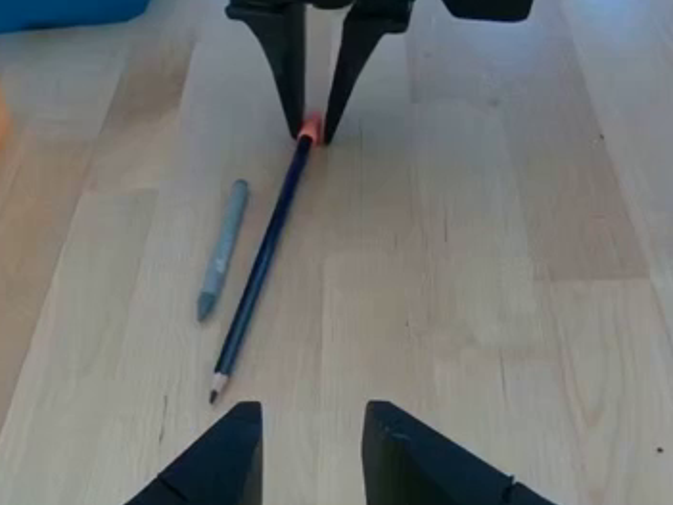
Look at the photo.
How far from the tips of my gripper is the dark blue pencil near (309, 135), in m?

0.271

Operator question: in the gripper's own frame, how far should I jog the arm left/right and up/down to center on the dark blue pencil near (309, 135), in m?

0.018 to the right / 0.041 up

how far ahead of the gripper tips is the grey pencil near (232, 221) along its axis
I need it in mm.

224

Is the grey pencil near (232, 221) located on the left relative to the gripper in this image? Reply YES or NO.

YES

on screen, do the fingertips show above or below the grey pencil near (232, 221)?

below

